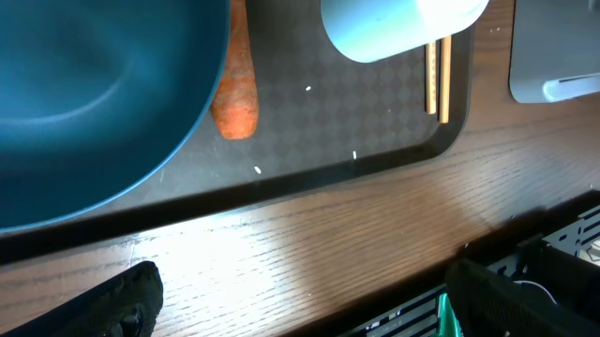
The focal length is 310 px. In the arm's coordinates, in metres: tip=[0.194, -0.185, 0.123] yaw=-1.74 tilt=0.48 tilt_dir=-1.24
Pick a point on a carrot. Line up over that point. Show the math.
Carrot: pixel (236, 96)
Going straight down, the gripper lands at: (222, 178)
Offset right in the picture ≈ 0.006 m
Offset up in the picture ≈ 0.055 m
Picture right, in the arm's axes = (cos(yaw), sin(yaw)) = (cos(-1.74), sin(-1.74)) = (-0.168, -0.986)
Picture up, in the arm's axes = (-sin(yaw), cos(yaw)) = (0.986, -0.168)
Move = offset right × picture right + offset up × picture up = 0.006 × (-0.168, -0.986) + 0.055 × (0.986, -0.168) = (0.053, -0.015) m
Goal = tip + move = (0.194, -0.185) + (0.053, -0.015) = (0.247, -0.200) m
Distance to move = √(0.053² + (-0.015)²) = 0.055 m
Lined up before the move (within 0.02 m)? 0.055 ≥ 0.02, so no
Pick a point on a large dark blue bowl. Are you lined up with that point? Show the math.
Large dark blue bowl: pixel (111, 62)
Going straight down, the gripper lands at: (222, 178)
Offset right in the picture ≈ -0.058 m
Offset up in the picture ≈ 0.073 m
Picture right, in the arm's axes = (cos(yaw), sin(yaw)) = (cos(-1.74), sin(-1.74)) = (-0.168, -0.986)
Picture up, in the arm's axes = (-sin(yaw), cos(yaw)) = (0.986, -0.168)
Move = offset right × picture right + offset up × picture up = -0.058 × (-0.168, -0.986) + 0.073 × (0.986, -0.168) = (0.082, 0.045) m
Goal = tip + move = (0.194, -0.185) + (0.082, 0.045) = (0.276, -0.140) m
Distance to move = √(0.082² + 0.045²) = 0.094 m
Lined up (within 0.02 m)? 0.094 ≥ 0.02, so no
